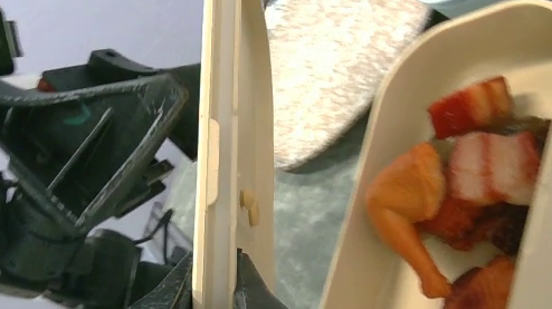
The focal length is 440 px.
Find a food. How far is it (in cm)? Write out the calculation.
Location: (462, 187)
Opposite edges: (425, 294), (476, 84)
Span in pixels = sqrt((476 - 425)**2 + (294 - 84)**2) = 216 px
Actual span ~ 9.5 cm
Depth = focal length * actual span / span in pixels = 440 * 9.5 / 216 = 19.4 cm
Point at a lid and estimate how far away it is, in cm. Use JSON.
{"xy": [238, 22], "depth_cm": 12.6}
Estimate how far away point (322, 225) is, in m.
0.333
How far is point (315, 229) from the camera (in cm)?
34.0
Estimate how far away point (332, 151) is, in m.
0.349
